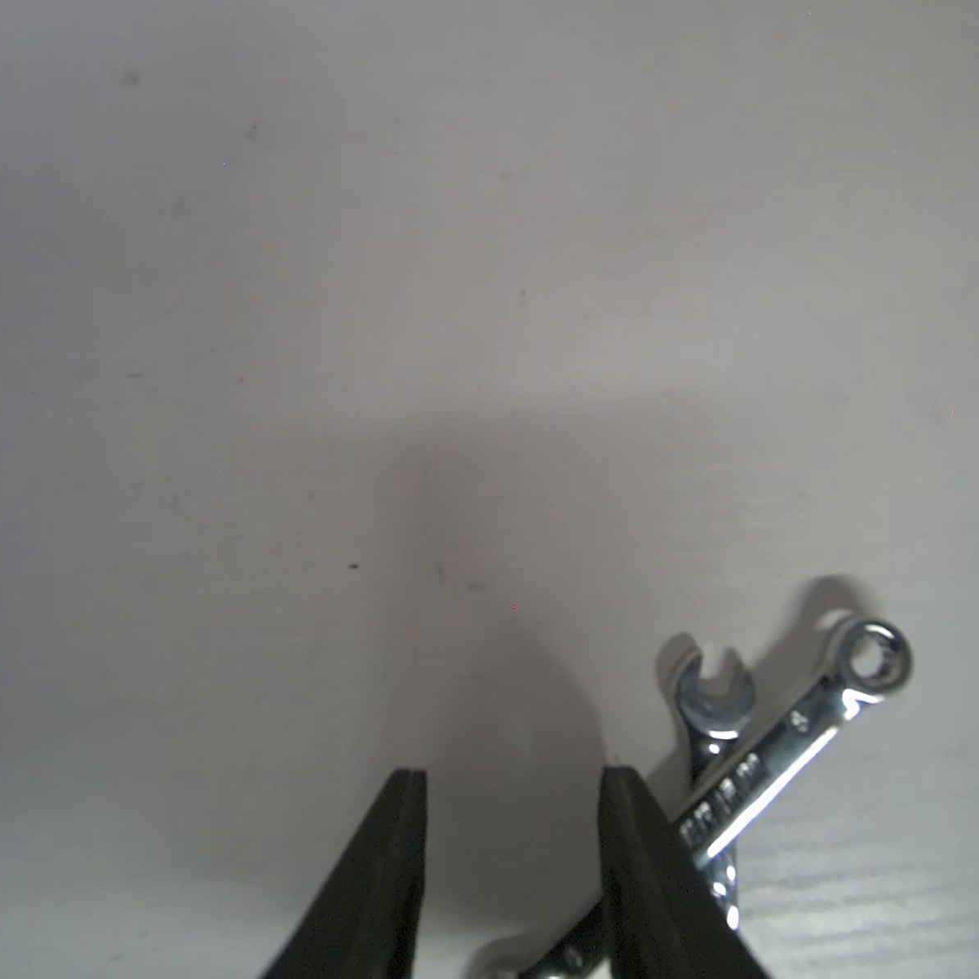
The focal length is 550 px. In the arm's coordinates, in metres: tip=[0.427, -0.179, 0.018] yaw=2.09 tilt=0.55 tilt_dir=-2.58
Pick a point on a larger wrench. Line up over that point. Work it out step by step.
Larger wrench: pixel (744, 783)
Going straight down, the gripper lands at: (518, 774)
Gap right in the image ≈ 0.039 m
Gap up in the image ≈ 0.000 m
Image right, in the arm's axes = (cos(yaw), sin(yaw)) = (cos(2.09), sin(2.09)) = (-0.496, 0.868)
Image up, in the arm's axes = (-sin(yaw), cos(yaw)) = (-0.868, -0.496)
Move = gap right × image right + gap up × image up = 0.039 × (-0.496, 0.868) + 0.000 × (-0.868, -0.496) = (-0.019, 0.034) m
Target = tip + move = (0.427, -0.179) + (-0.019, 0.034) = (0.408, -0.145) m
Length of the move = √((-0.019)² + 0.034²) = 0.039 m
Lined up already (within 0.02 m)? 0.039 ≥ 0.02, so no
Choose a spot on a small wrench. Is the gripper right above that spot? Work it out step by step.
Small wrench: pixel (716, 719)
Going straight down, the gripper lands at: (518, 774)
Gap right in the image ≈ 0.036 m
Gap up in the image ≈ 0.011 m
Image right, in the arm's axes = (cos(yaw), sin(yaw)) = (cos(2.09), sin(2.09)) = (-0.496, 0.868)
Image up, in the arm's axes = (-sin(yaw), cos(yaw)) = (-0.868, -0.496)
Move = gap right × image right + gap up × image up = 0.036 × (-0.496, 0.868) + 0.011 × (-0.868, -0.496) = (-0.027, 0.026) m
Target = tip + move = (0.427, -0.179) + (-0.027, 0.026) = (0.400, -0.153) m
Length of the move = √((-0.027)² + 0.026²) = 0.037 m
Lined up (within 0.02 m)? 0.037 ≥ 0.02, so no
